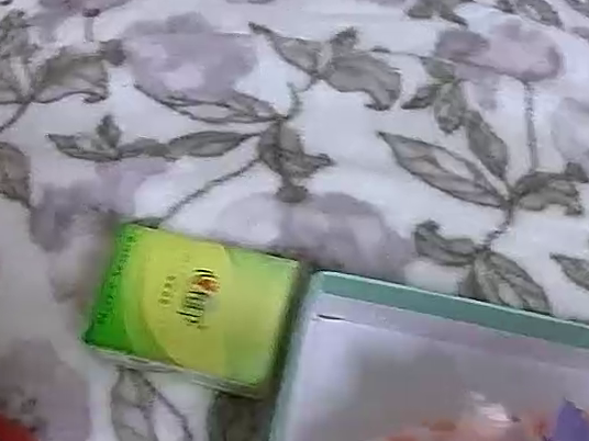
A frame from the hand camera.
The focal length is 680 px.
When adding a border on one side to centre the small green carton located at (x=178, y=301), which side gets the border, left or right?
A) left B) right
A
Is a small rightward camera yaw a good way to centre the small green carton located at (x=178, y=301)?
A) yes B) no
B
